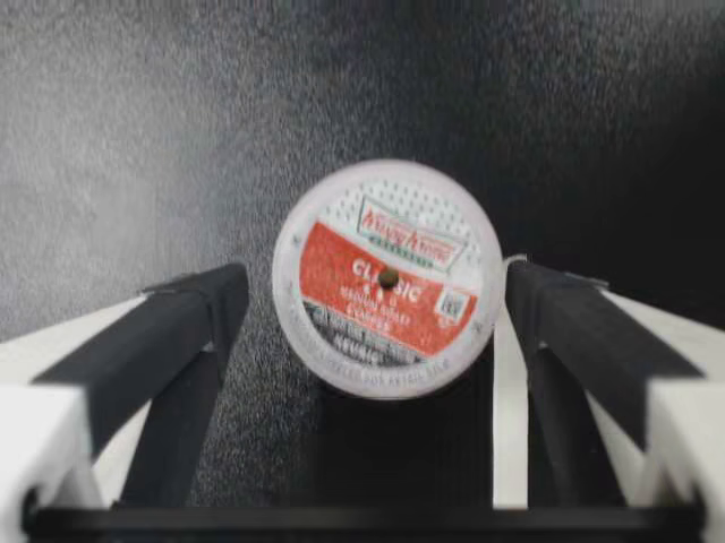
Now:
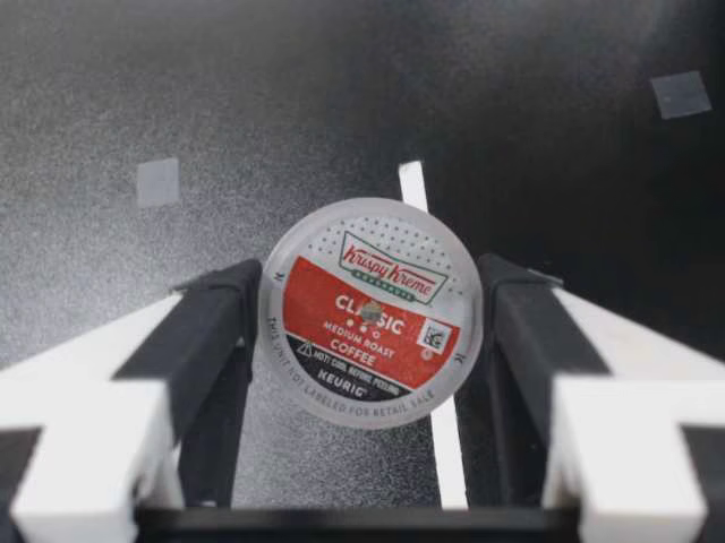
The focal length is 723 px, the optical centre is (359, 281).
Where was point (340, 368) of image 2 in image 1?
moved
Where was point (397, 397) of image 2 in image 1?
moved
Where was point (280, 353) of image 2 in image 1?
moved
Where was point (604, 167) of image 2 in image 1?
out of view
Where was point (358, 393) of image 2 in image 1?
moved
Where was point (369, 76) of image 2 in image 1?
[469, 103]
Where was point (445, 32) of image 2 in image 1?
[599, 46]
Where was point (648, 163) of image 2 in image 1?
out of view
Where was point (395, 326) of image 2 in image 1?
moved
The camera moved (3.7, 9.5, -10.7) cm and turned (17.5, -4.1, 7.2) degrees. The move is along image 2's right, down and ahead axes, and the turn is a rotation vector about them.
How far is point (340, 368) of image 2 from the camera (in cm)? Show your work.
Match in image 1: it moved, so can't triangulate
Estimated depth ≈ 12.4 cm
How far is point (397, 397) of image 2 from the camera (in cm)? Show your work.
Match in image 1: it moved, so can't triangulate
Estimated depth ≈ 12.3 cm
